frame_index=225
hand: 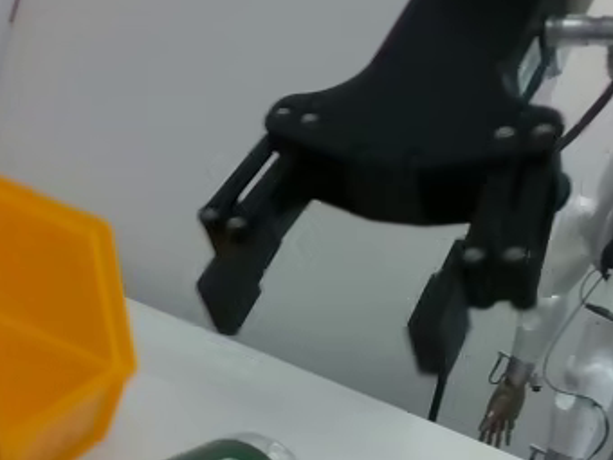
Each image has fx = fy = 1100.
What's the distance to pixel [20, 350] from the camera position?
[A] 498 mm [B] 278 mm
[A]
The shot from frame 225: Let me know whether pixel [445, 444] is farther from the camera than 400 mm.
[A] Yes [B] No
[A]
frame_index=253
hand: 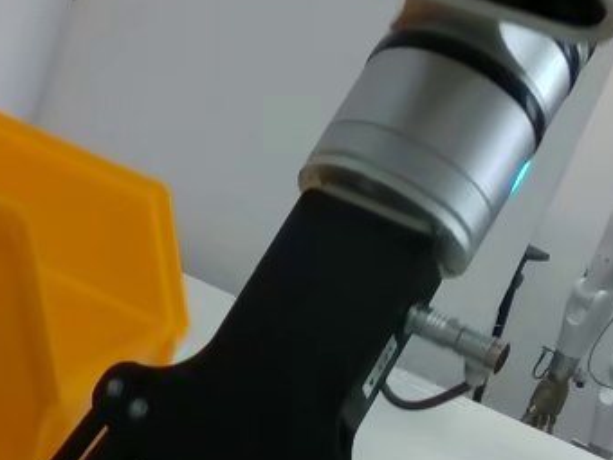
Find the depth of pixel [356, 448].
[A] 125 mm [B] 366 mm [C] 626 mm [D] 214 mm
[C]
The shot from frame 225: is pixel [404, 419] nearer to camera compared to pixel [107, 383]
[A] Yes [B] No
[B]
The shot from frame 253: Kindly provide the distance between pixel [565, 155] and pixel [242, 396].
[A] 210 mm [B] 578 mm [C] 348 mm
[B]
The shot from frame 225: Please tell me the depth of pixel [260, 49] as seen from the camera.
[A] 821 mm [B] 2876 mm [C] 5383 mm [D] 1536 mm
[A]
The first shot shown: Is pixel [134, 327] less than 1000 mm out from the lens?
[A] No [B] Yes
[B]
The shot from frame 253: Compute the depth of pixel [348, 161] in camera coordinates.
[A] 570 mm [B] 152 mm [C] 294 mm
[C]
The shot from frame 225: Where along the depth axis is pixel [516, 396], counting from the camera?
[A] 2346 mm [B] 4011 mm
[A]
